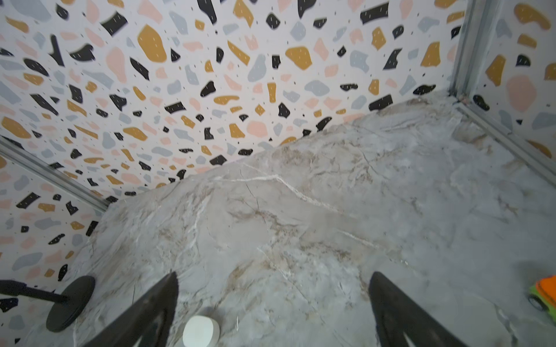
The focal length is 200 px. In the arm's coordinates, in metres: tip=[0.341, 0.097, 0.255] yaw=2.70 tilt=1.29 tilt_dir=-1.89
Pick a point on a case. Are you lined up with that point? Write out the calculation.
Case: at (200, 332)
Going straight down, the gripper lands at: (344, 343)
Gap right in the picture ≈ -0.216 m
Gap up in the picture ≈ 0.021 m
Picture right, in the arm's axes = (cos(yaw), sin(yaw)) = (cos(2.70), sin(2.70)) = (-0.904, 0.427)
Picture up, in the arm's axes = (-sin(yaw), cos(yaw)) = (-0.427, -0.904)
Move = gap right × picture right + gap up × picture up = -0.216 × (-0.904, 0.427) + 0.021 × (-0.427, -0.904) = (0.186, -0.111) m
New position = tip + move = (0.341, 0.097) + (0.186, -0.111) = (0.527, -0.014) m
Distance to move = √(0.186² + (-0.111)²) = 0.217 m
Lined up (within 0.02 m)? 0.217 ≥ 0.02, so no
